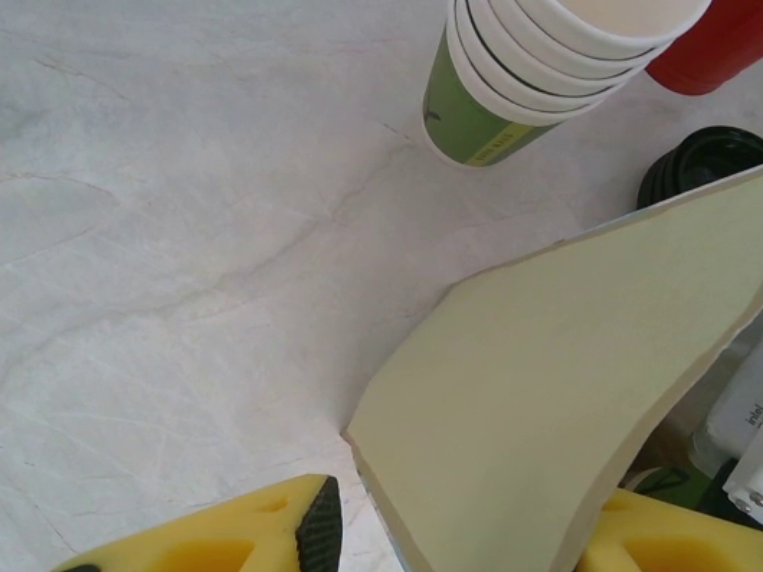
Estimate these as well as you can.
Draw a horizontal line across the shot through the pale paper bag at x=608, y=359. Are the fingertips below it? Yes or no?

yes

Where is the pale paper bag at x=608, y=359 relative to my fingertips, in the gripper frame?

right by 2.8 cm, up by 2.2 cm and forward by 1.0 cm

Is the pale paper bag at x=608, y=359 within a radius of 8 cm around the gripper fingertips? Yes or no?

yes

